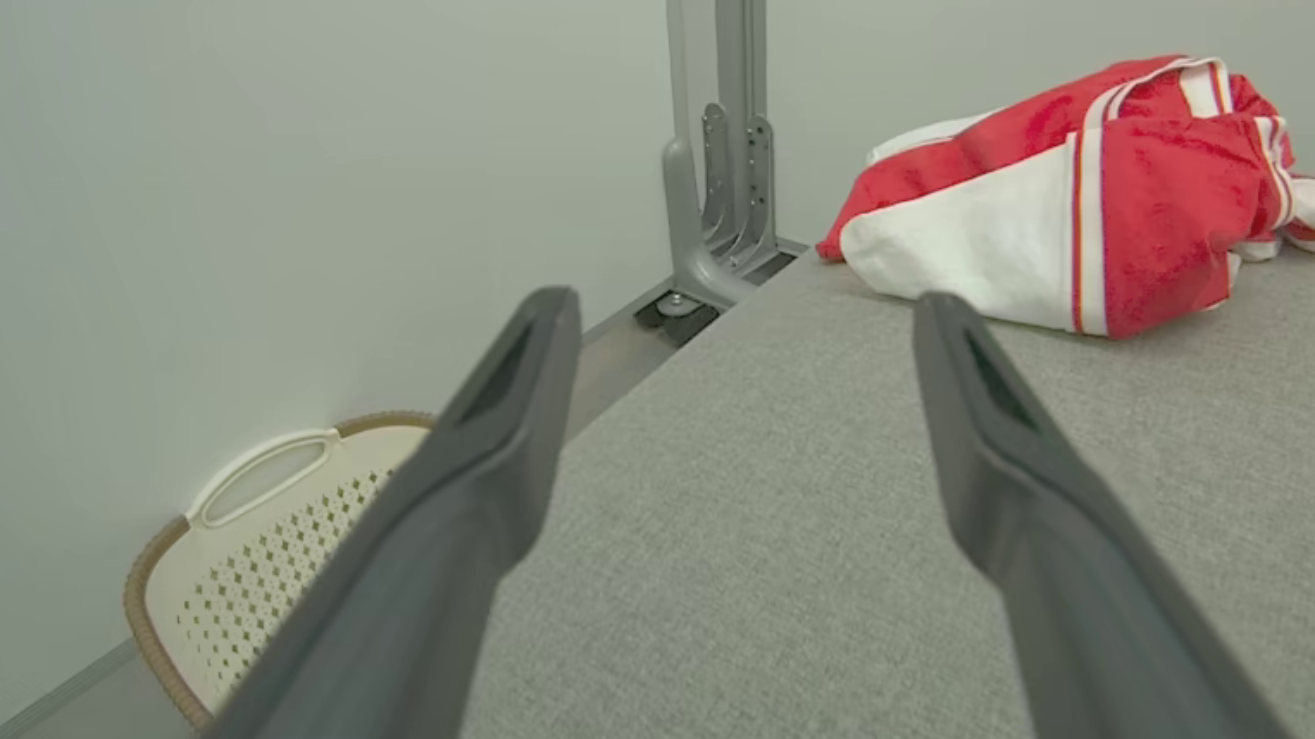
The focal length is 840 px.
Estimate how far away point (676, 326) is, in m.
1.01
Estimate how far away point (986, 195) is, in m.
0.38
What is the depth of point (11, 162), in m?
0.46
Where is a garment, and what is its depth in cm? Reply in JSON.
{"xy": [1081, 205], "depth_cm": 35.3}
